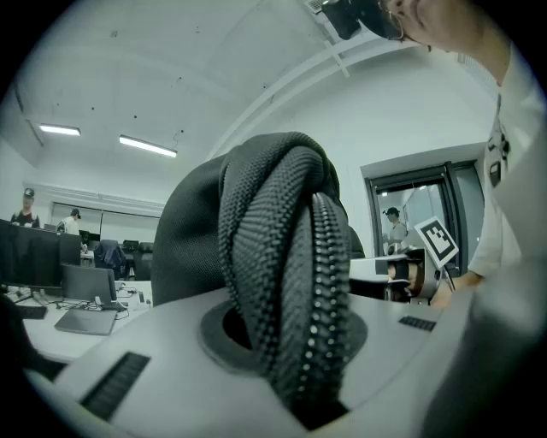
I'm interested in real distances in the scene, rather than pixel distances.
### How far off is point (171, 138) from point (392, 231)?
approx 365.2 cm

### distance from camera to point (333, 115)?
Estimated at 101.7 cm.

### How far away from the viewer does point (339, 144) sit?
96.4 cm or so.

### How far does the camera sit from point (171, 138)?
Around 195.5 cm.

